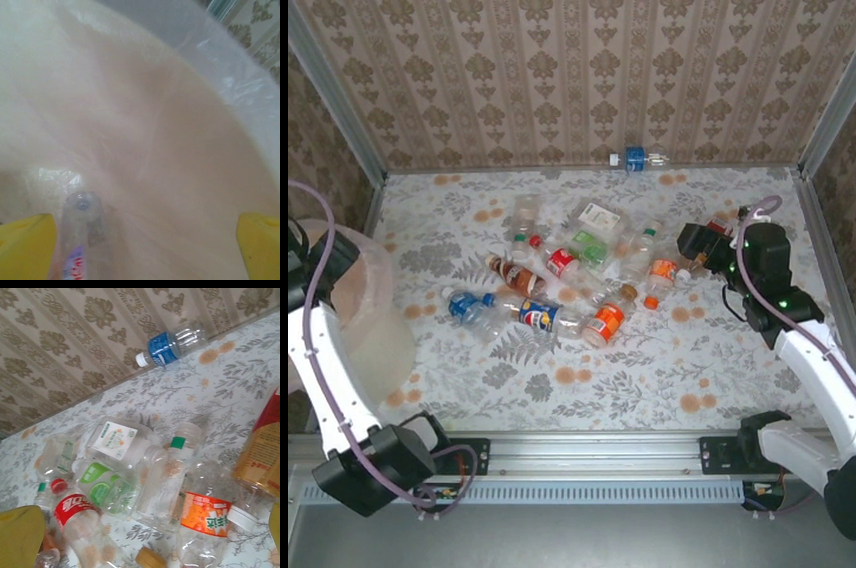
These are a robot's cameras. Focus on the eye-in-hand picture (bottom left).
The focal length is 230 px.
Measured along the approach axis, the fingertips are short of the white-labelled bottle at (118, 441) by 11 inches.
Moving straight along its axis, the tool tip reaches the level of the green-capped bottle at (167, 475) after 8 inches.
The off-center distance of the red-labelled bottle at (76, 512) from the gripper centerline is 5 inches to the left.
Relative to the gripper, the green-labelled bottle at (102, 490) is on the left.
